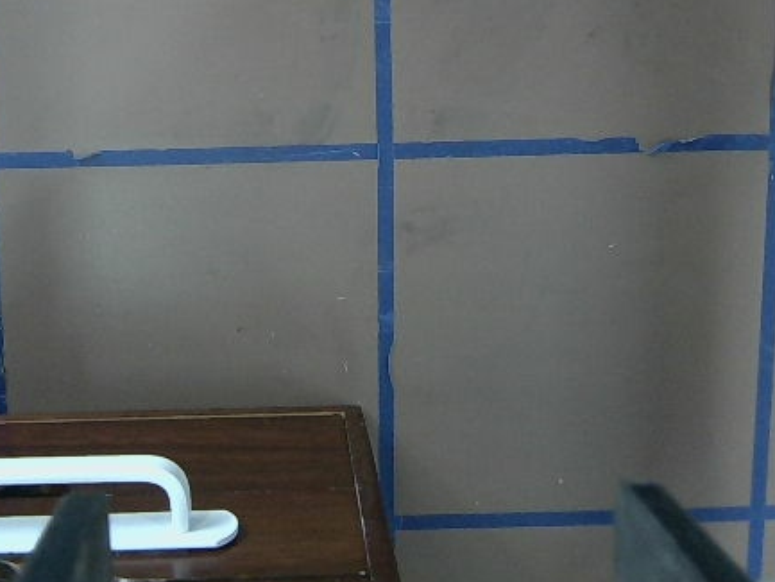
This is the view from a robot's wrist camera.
> L/R offset to the drawer box at pixel (310,557) from the tips? I need it in cm. Just the number. Positive means right.
-0.6
> In the gripper frame, where vertically is the drawer box at pixel (310,557) compared with the gripper's line of pointing? I need it in cm. Just the number. Positive means up.
-10.9
> What is the remaining forward travel for the fingers to reach the drawer box at pixel (310,557)? I need it in cm. Just the number.
18.0
